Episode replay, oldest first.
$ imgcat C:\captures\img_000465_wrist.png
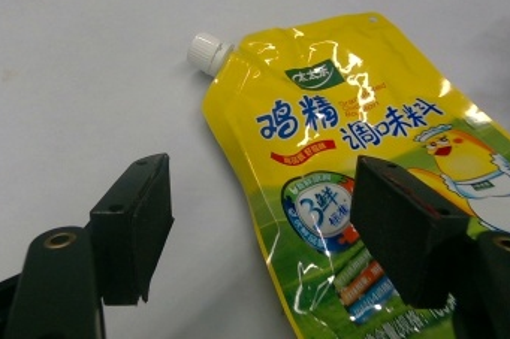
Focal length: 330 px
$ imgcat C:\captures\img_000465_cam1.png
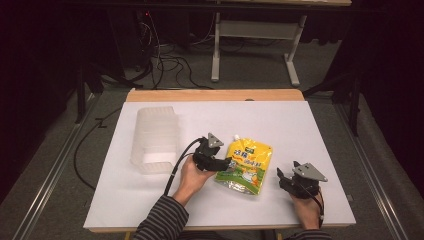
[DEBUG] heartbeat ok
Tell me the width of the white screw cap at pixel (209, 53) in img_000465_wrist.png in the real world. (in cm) 2
